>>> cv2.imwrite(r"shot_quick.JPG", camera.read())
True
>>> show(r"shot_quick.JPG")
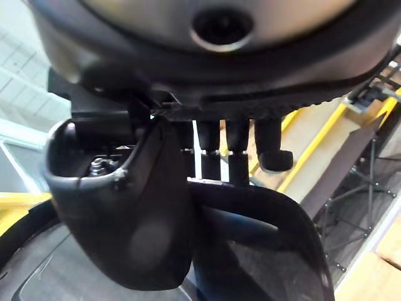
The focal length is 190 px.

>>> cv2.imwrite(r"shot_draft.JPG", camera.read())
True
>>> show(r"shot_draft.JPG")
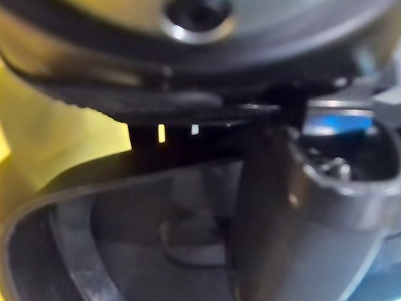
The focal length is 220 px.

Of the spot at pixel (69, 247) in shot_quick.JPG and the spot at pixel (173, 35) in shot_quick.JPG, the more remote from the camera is the spot at pixel (69, 247) in shot_quick.JPG.
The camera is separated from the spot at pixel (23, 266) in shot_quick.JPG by 140 millimeters.
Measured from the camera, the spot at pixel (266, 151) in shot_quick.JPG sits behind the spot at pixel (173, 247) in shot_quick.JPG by 62 millimeters.
